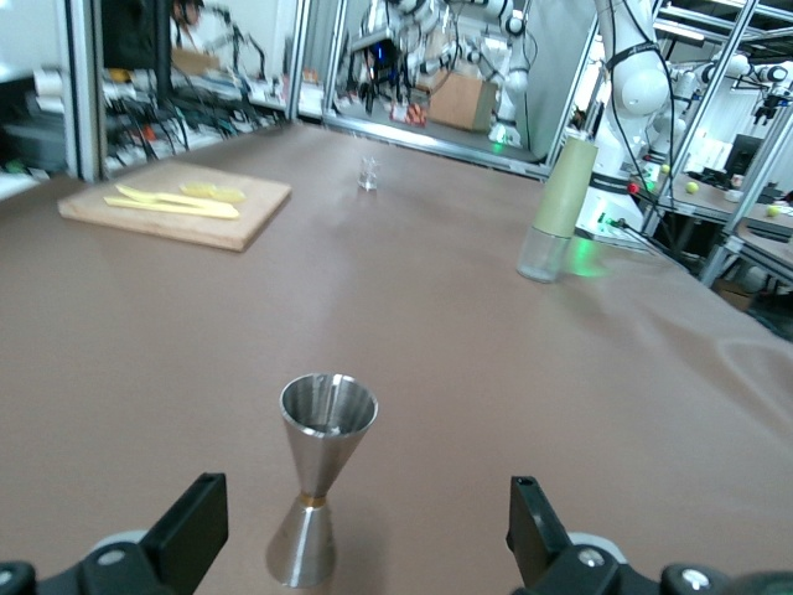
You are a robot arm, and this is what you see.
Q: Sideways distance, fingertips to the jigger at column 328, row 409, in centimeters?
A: It's 2.8cm left.
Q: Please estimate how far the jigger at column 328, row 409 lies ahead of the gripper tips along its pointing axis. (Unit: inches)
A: About 3.5in.
